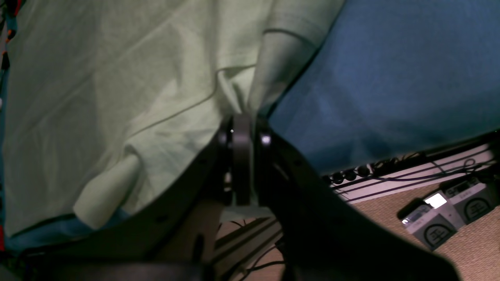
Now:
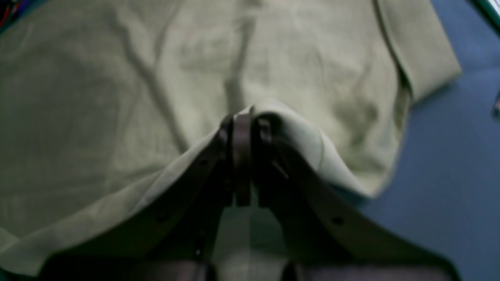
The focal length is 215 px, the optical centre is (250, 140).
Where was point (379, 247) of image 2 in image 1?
on the gripper
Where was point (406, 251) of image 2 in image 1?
on the gripper
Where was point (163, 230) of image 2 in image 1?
on the gripper
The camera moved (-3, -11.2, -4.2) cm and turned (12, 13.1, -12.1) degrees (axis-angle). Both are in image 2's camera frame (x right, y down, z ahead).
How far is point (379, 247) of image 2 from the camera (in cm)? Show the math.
Match in image 1: it moves with the camera, so can't triangulate
Depth ≈ 4.9 cm
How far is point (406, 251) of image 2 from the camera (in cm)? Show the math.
Match in image 1: it moves with the camera, so can't triangulate
Depth ≈ 4.8 cm
